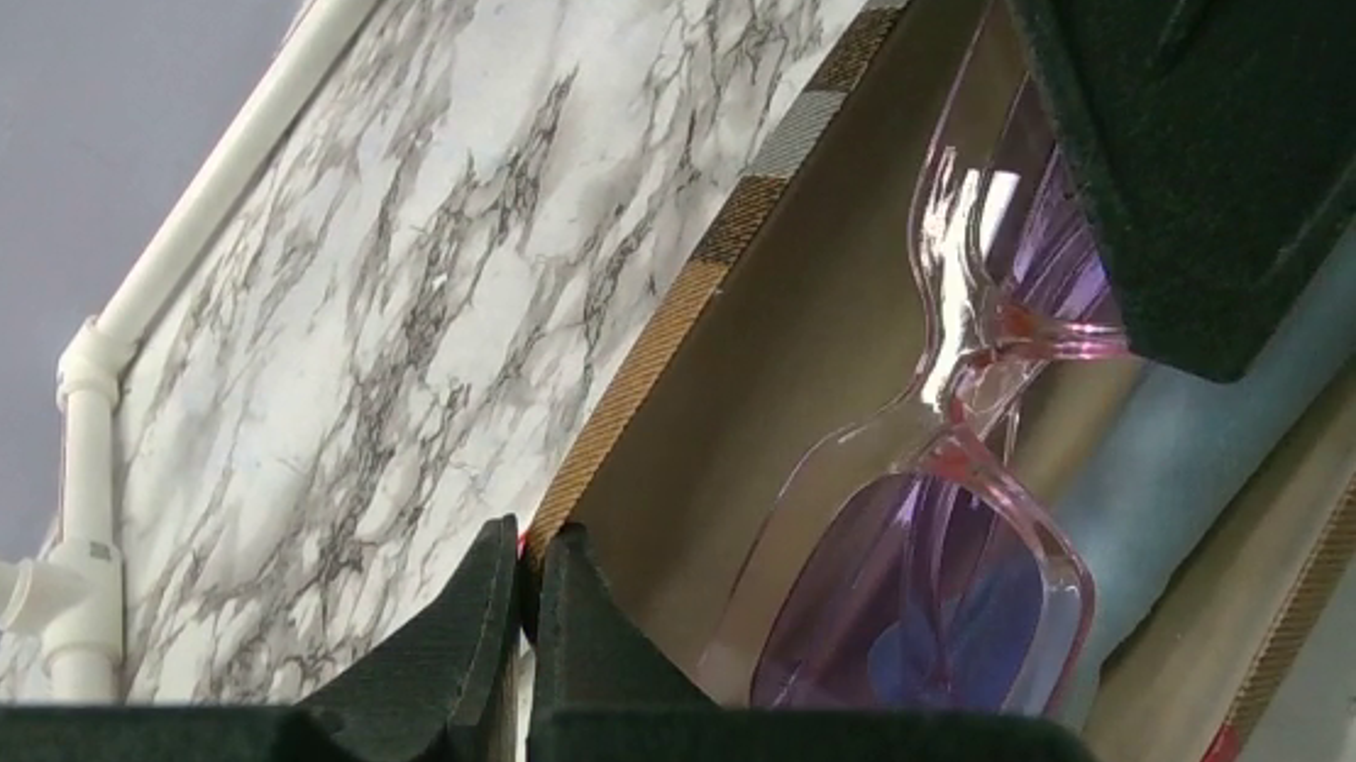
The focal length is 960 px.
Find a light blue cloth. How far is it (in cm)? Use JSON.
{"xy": [1191, 438], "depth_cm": 13.2}
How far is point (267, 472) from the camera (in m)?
0.407
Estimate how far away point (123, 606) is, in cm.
46.4
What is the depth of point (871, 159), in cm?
14.9
